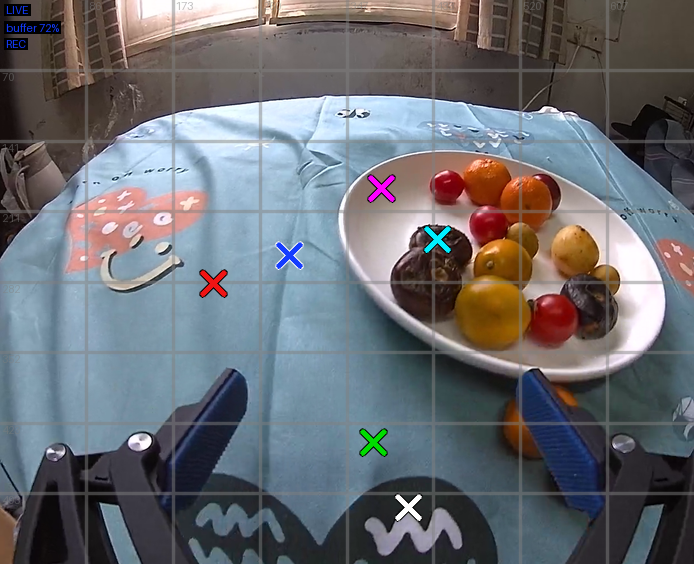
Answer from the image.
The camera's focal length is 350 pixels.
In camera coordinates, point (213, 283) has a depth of 8.7 inches.
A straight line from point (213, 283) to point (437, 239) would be 6.0 inches long.
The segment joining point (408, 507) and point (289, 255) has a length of 7.1 inches.
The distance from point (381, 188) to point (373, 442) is 7.7 inches.
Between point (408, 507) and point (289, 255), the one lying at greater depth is point (289, 255).
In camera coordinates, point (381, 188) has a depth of 10.8 inches.
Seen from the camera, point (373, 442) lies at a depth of 6.0 inches.
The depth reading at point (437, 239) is 8.6 inches.
